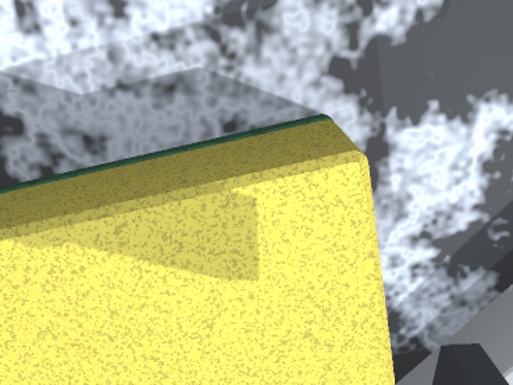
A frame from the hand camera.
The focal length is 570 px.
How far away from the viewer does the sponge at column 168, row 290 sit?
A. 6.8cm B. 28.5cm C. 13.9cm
C. 13.9cm
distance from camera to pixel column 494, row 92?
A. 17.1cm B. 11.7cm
A. 17.1cm
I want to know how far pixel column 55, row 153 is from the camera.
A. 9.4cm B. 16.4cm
B. 16.4cm
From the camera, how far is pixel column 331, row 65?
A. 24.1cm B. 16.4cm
B. 16.4cm
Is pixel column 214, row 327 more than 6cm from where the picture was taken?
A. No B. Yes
B. Yes
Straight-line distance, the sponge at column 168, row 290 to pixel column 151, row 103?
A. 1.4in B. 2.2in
B. 2.2in
